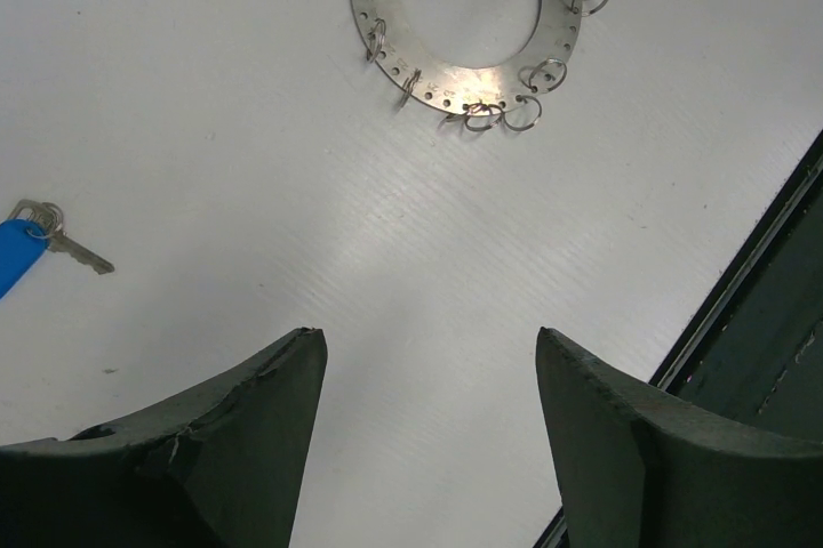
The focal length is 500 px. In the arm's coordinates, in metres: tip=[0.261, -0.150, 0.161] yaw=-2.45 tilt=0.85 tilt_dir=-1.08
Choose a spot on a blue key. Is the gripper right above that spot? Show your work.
Blue key: pixel (10, 250)
Spot straight below the gripper: (379, 298)
Error right in the image: about -0.182 m
Error up in the image: about 0.028 m
Image right, in the arm's axes = (cos(yaw), sin(yaw)) = (cos(-2.45), sin(-2.45)) = (-0.770, -0.638)
Image up, in the arm's axes = (-sin(yaw), cos(yaw)) = (0.638, -0.770)
Move = error right * image right + error up * image up = -0.182 * (-0.770, -0.638) + 0.028 * (0.638, -0.770) = (0.158, 0.095) m
New position = tip + move = (0.261, -0.150) + (0.158, 0.095) = (0.419, -0.055) m
Distance to move = sqrt(0.158^2 + 0.095^2) = 0.184 m
Lined up (within 0.02 m)? 0.184 >= 0.02, so no
